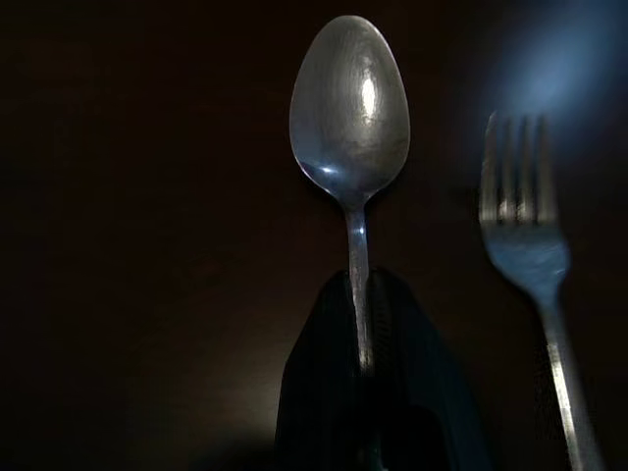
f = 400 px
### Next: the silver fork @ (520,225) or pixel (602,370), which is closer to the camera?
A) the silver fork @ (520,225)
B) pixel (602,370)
B

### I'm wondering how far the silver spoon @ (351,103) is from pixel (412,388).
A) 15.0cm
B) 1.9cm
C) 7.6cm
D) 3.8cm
C

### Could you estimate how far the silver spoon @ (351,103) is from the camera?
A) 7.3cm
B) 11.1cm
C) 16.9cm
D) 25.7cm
B

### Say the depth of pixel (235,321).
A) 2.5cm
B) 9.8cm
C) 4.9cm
B

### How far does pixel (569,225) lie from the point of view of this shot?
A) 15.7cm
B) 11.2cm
B

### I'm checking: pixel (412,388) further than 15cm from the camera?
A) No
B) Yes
A

